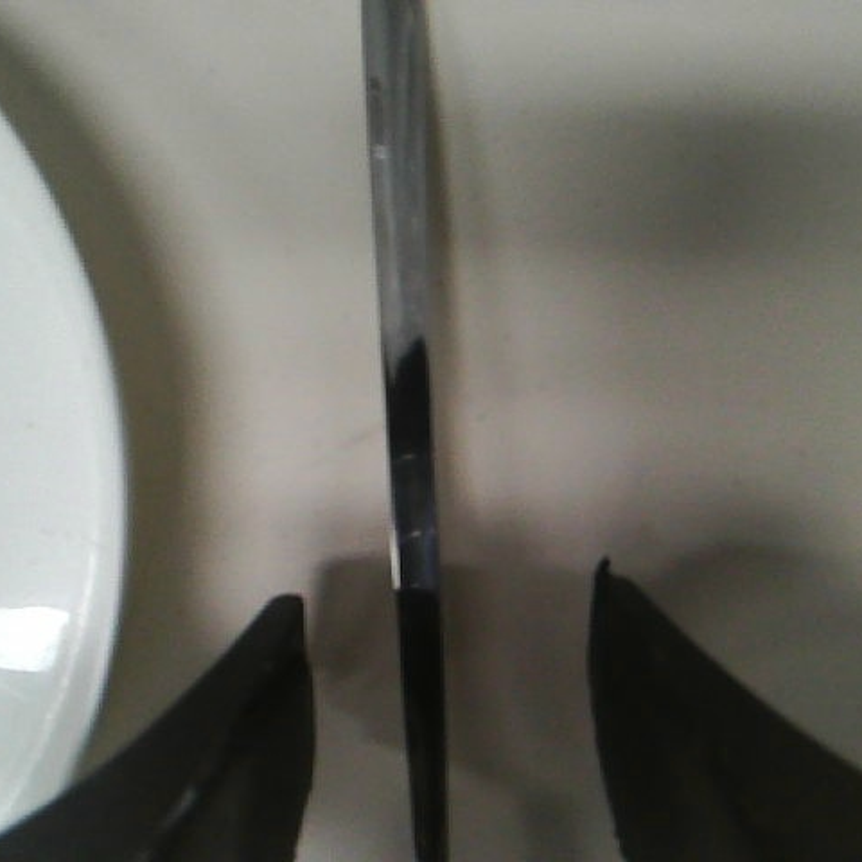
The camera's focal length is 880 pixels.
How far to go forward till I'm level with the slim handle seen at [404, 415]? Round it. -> Estimated 1 inch.
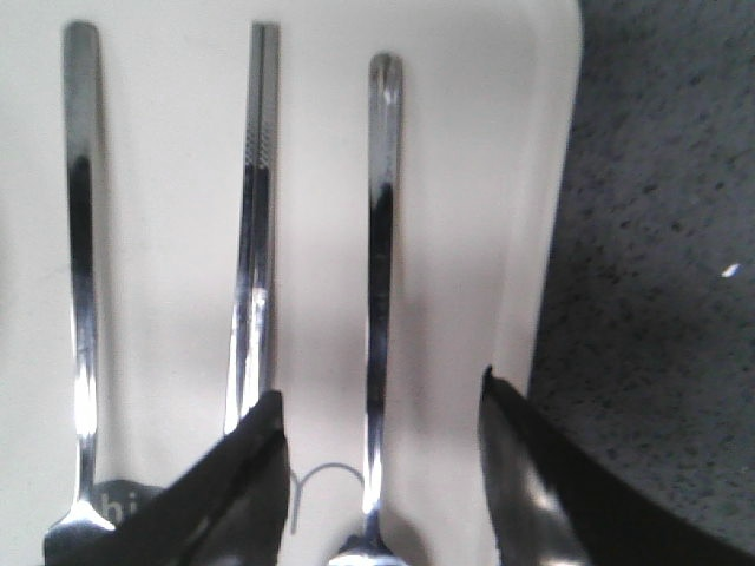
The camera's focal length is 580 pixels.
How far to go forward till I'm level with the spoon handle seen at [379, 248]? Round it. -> Estimated 3 inches.
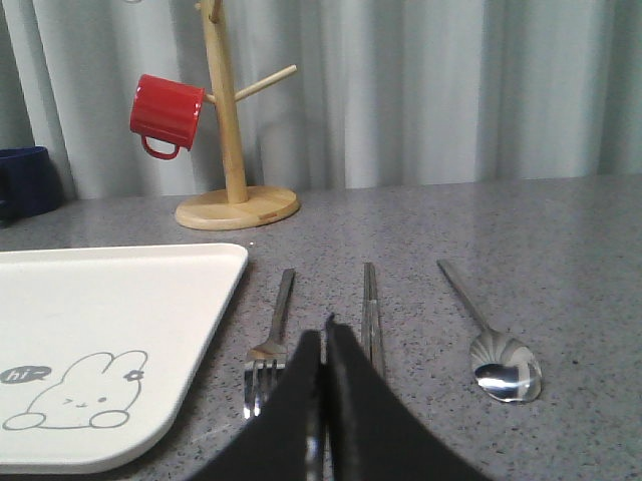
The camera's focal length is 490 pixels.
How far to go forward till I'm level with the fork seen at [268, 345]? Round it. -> Estimated 6 inches.
